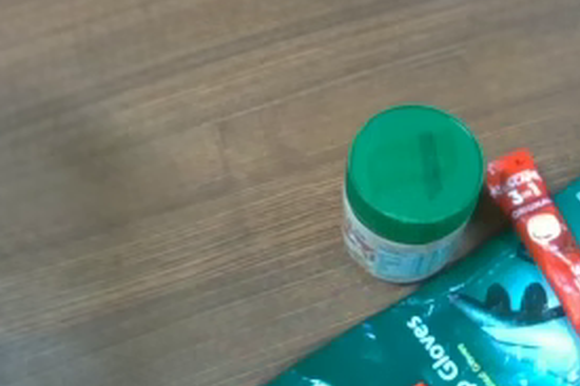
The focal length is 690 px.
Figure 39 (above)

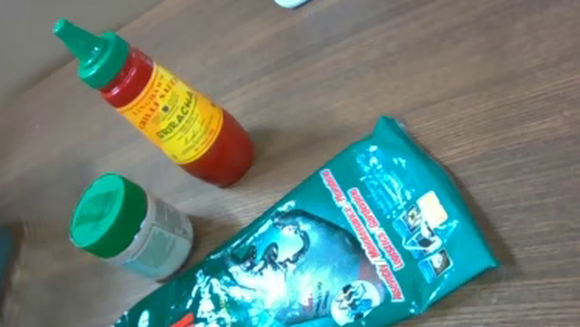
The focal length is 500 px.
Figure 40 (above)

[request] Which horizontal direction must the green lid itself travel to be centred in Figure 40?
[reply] right
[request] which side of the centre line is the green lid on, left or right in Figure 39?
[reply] right
